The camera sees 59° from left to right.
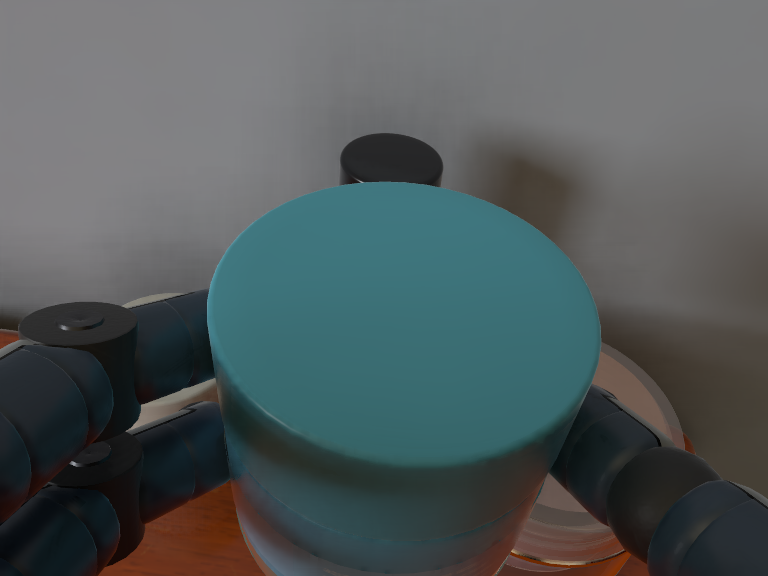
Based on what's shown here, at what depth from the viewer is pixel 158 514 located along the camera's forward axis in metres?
0.113

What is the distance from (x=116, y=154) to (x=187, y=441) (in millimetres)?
132

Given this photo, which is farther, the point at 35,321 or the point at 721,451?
the point at 721,451

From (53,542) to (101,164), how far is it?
0.156 meters

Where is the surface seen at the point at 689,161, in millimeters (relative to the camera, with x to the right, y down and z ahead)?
(88, -37, 195)

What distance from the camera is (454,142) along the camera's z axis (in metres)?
0.200

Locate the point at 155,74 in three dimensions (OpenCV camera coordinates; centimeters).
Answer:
(-6.6, -6.2, 19.6)

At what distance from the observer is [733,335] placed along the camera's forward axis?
23.8 cm

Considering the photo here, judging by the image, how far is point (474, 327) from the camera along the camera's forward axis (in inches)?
3.89

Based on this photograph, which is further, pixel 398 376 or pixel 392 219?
pixel 392 219

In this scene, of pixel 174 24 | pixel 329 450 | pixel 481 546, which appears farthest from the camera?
pixel 174 24

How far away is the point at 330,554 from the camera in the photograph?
0.102 metres

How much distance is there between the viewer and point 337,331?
0.096 m

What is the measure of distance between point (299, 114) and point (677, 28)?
10.4 centimetres

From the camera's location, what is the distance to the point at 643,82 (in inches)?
7.13

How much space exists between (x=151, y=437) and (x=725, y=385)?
0.220 metres

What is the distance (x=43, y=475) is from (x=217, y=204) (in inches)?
6.01

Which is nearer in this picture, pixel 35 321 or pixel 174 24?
pixel 35 321

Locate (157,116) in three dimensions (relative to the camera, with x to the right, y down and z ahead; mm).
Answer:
(-69, -52, 205)

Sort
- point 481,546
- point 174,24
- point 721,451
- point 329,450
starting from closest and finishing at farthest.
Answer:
point 329,450, point 481,546, point 174,24, point 721,451

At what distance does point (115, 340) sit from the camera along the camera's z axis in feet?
0.313

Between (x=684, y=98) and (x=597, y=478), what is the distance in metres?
0.122

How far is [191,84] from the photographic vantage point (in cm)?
19.7
